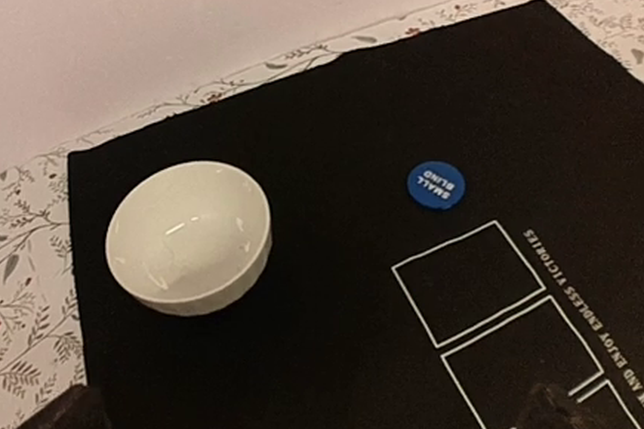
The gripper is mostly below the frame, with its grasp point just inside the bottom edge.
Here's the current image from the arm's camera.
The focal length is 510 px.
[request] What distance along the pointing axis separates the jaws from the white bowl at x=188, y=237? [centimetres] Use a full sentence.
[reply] The approach depth from the fingertips to the white bowl is about 25.4 cm.
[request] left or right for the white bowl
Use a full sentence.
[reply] Relative to the gripper, the white bowl is on the left.
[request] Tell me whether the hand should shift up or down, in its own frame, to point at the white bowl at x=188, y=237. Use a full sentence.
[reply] To aim directly at the white bowl at x=188, y=237, the end effector must shift, in its own frame, down.
